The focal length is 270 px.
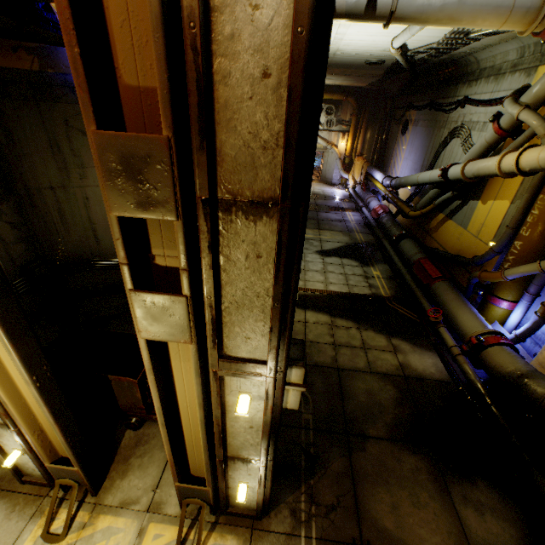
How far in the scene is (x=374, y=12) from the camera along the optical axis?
5.00 meters

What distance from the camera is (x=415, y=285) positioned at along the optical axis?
9.11 m

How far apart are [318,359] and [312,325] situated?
1209 mm

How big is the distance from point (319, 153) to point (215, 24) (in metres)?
44.3

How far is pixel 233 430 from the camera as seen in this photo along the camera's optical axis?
2906mm

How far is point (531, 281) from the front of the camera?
6.64 meters

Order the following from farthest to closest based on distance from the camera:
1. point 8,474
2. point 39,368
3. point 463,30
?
point 463,30, point 8,474, point 39,368

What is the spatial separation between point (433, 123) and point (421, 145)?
111 cm

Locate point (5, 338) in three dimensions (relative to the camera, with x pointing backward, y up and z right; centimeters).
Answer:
(-241, -58, -237)

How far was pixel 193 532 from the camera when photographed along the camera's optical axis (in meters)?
3.69

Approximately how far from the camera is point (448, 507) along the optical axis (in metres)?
4.12

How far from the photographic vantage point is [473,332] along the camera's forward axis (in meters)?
6.69

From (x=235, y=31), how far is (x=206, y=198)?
2.64 ft

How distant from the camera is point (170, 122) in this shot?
142 cm

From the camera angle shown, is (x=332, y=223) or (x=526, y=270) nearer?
(x=526, y=270)

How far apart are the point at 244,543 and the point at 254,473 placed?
3.94 feet

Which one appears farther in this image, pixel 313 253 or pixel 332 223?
pixel 332 223

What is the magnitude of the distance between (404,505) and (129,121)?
5.79m

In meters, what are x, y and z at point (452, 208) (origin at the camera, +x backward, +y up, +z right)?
(-10.19, 2.40, 6.73)

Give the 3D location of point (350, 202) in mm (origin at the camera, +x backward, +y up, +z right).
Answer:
(-19031, 4906, 5442)

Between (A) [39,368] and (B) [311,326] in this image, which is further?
(B) [311,326]

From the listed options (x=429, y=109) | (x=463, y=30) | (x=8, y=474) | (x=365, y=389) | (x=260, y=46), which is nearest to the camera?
(x=260, y=46)

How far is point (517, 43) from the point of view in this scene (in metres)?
7.55
